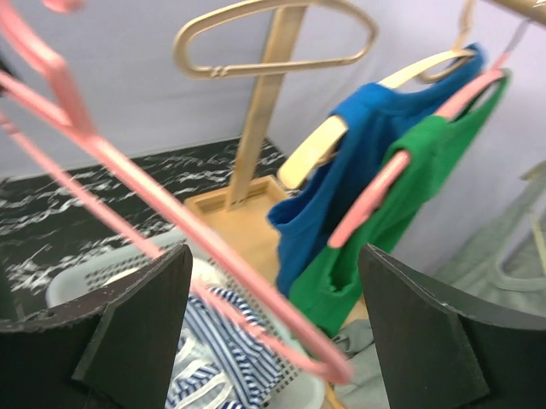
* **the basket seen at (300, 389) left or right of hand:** Right.
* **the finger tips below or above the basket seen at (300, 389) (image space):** Above.
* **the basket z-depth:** 18.8 in.
